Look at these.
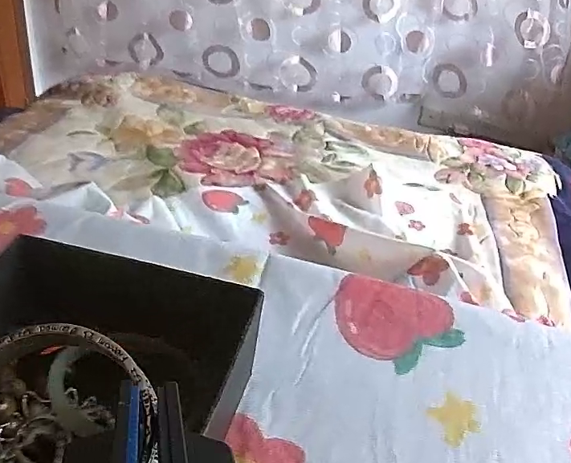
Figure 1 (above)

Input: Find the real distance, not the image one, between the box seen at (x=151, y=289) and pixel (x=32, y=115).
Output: About 107.4 cm apart.
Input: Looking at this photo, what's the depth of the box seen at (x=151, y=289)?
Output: The camera is 21.3 cm from the box seen at (x=151, y=289).
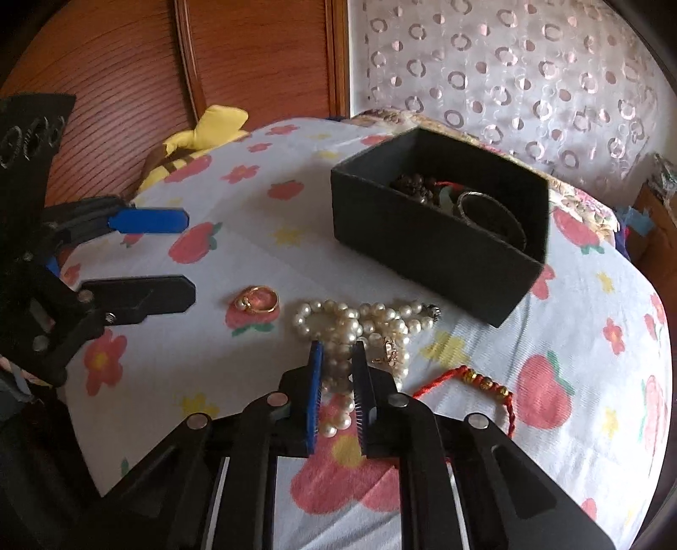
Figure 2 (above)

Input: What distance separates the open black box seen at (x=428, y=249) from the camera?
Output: Maybe 13.3 cm.
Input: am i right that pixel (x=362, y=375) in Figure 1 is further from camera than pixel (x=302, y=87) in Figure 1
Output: no
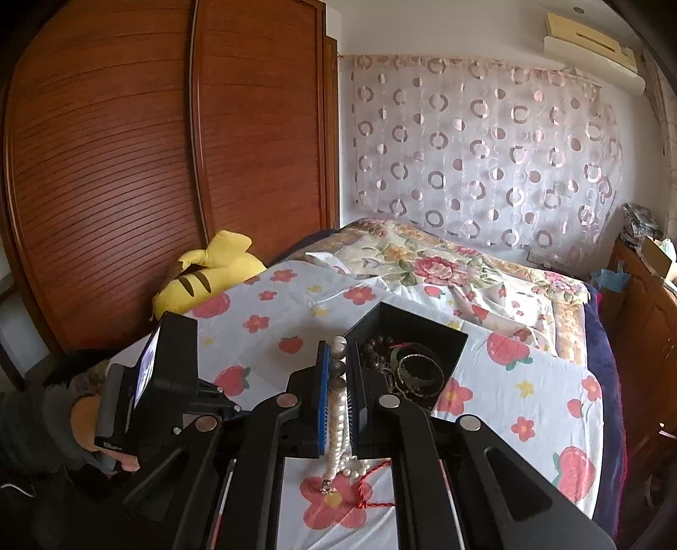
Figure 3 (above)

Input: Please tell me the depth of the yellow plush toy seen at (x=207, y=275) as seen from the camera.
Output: It's about 71.2 cm away.
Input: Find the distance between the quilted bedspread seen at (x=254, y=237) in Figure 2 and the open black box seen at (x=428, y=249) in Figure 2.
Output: Best guess: 12.9 cm.
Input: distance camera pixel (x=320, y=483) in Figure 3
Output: Pixel (x=320, y=483) in Figure 3 sits about 19.2 cm away.
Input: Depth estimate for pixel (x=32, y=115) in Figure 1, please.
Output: Looks like 107.9 cm.
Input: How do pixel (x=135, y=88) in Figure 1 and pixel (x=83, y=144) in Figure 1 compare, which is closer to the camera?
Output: Pixel (x=83, y=144) in Figure 1 is the nearer one.
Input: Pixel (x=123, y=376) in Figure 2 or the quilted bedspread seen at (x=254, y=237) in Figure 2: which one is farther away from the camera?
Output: That's the quilted bedspread seen at (x=254, y=237) in Figure 2.
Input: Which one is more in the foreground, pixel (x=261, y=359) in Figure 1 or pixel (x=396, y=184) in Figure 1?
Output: Pixel (x=261, y=359) in Figure 1, it seems.
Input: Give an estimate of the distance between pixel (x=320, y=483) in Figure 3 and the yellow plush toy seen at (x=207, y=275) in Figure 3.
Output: Roughly 67.3 cm in a straight line.
